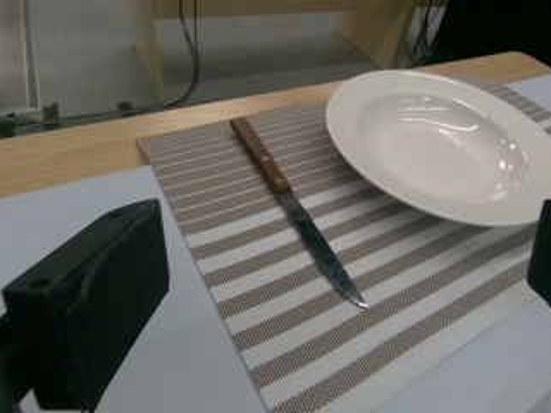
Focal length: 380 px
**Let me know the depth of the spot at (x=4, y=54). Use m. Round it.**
1.82 m

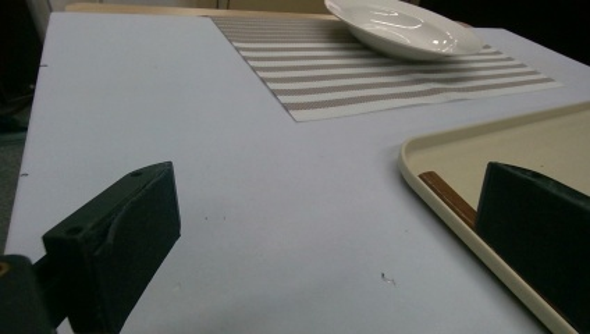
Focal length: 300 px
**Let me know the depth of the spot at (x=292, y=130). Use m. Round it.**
0.23 m

